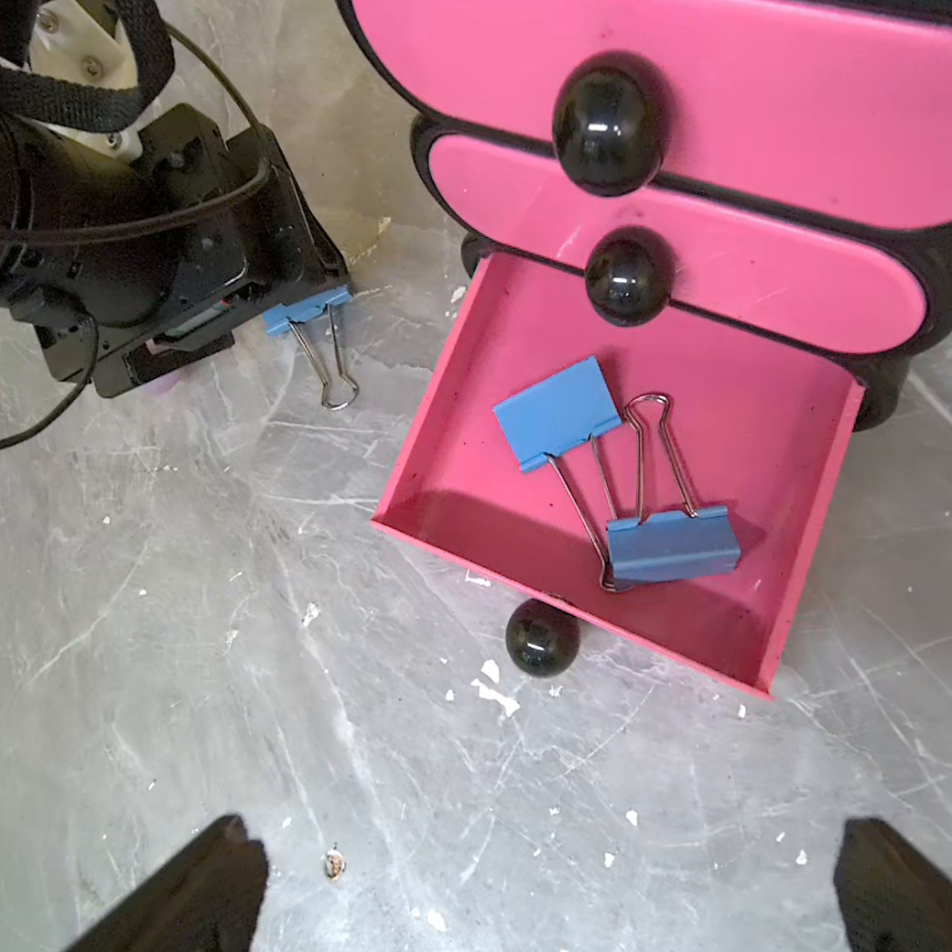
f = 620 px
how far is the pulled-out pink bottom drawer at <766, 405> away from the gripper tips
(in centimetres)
22.3 cm.
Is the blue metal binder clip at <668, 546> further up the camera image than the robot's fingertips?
Yes.
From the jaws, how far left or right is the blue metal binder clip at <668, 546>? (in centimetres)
Right by 5.3 cm.
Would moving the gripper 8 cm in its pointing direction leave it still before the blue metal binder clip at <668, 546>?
Yes.
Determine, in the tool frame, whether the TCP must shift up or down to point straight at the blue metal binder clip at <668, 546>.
Down.
